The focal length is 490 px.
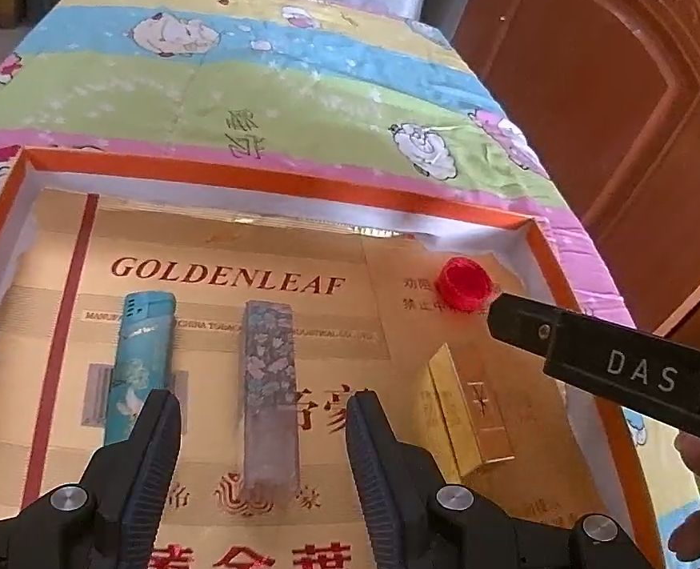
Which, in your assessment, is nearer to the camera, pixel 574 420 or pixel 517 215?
pixel 574 420

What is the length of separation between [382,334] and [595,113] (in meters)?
0.674

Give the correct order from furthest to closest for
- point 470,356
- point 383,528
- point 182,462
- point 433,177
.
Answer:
point 433,177 → point 470,356 → point 182,462 → point 383,528

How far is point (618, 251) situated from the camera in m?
0.671

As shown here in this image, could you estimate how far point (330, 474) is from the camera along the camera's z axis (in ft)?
0.597

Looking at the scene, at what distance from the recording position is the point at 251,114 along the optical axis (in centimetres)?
33.4

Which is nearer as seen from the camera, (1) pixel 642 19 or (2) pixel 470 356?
(2) pixel 470 356

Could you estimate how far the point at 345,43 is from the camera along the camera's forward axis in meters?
0.481

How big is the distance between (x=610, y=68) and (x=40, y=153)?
78.6cm

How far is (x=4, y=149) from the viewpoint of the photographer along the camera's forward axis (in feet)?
0.776

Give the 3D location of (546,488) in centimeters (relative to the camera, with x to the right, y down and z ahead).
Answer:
(9.5, 9.4, 20.6)

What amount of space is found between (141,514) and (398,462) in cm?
4.9

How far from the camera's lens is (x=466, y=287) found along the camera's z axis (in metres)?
0.276

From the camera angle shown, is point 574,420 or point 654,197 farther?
point 654,197

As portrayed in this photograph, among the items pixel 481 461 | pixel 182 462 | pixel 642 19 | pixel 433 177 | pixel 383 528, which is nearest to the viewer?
pixel 383 528

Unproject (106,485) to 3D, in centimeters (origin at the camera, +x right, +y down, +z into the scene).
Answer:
(-4.2, 3.6, 7.5)

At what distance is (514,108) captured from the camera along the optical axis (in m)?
0.895

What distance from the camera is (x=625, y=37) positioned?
616 millimetres

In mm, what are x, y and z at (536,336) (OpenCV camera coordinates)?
(68, 19, 170)

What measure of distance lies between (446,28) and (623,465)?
4.557ft

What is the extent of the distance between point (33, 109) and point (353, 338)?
0.261 meters

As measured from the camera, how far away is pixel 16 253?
0.629 ft

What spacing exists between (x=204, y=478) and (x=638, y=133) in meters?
0.729
